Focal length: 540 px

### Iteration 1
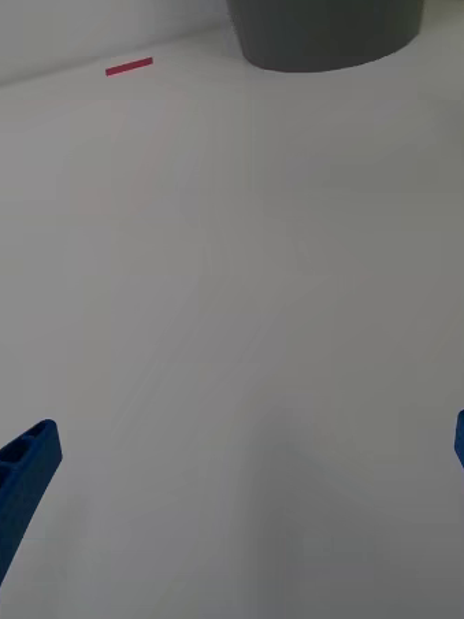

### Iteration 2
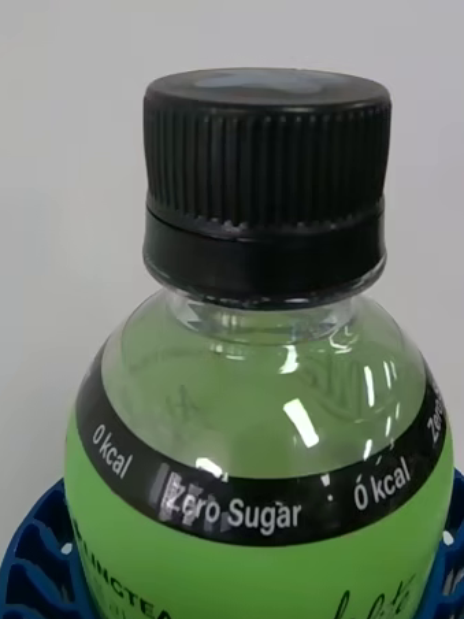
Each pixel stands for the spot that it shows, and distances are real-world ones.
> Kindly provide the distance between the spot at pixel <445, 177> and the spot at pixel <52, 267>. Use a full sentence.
The segment joining the spot at pixel <445, 177> and the spot at pixel <52, 267> has a length of 10.7 inches.
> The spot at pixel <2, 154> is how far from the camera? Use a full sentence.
In camera coordinates, the spot at pixel <2, 154> has a depth of 8.5 inches.
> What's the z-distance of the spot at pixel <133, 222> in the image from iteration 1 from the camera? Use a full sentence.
The spot at pixel <133, 222> in the image from iteration 1 has a depth from the camera of 12.3 inches.
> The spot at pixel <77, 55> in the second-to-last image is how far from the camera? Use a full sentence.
The distance from the camera to the spot at pixel <77, 55> in the second-to-last image is 20.7 inches.
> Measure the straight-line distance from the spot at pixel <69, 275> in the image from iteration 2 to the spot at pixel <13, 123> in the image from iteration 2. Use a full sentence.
Between the spot at pixel <69, 275> in the image from iteration 2 and the spot at pixel <13, 123> in the image from iteration 2, the distance is 2.7 inches.
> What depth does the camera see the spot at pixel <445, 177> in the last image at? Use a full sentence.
From where the picture was taken, the spot at pixel <445, 177> in the last image is about 14.4 inches away.
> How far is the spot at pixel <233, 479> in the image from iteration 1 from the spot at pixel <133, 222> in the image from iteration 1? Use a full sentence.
Measured in 3D, the distance from the spot at pixel <233, 479> in the image from iteration 1 to the spot at pixel <133, 222> in the image from iteration 1 is 6.9 inches.
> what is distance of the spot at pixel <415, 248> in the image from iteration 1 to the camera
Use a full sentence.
From where the picture was taken, the spot at pixel <415, 248> in the image from iteration 1 is about 9.6 inches away.
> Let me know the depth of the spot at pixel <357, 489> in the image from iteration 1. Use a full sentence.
The depth at the spot at pixel <357, 489> in the image from iteration 1 is 6.8 inches.
